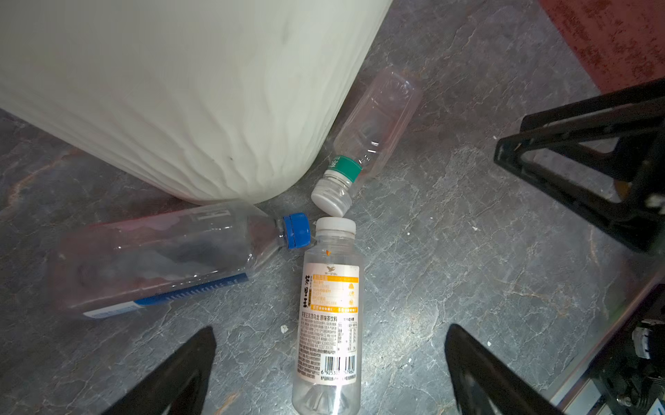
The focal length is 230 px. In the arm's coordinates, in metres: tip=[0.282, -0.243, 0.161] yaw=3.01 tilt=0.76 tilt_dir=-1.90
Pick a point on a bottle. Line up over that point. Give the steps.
Bottle: at (121, 267)
Where the gripper would land: (303, 307)
Error right in the picture ≈ -0.128 m
Error up in the picture ≈ 0.030 m
Picture right, in the arm's axes = (cos(yaw), sin(yaw)) = (cos(3.01), sin(3.01)) = (-0.991, 0.131)
Picture up, in the arm's axes = (-sin(yaw), cos(yaw)) = (-0.131, -0.991)
Move = error right × picture right + error up × picture up = -0.128 × (-0.991, 0.131) + 0.030 × (-0.131, -0.991) = (0.123, -0.046) m
Target = tip + move = (0.282, -0.243) + (0.123, -0.046) = (0.405, -0.289) m
Length of the move = √(0.123² + (-0.046)²) = 0.131 m
Lined up before moving (within 0.02 m)? 0.131 ≥ 0.02, so no
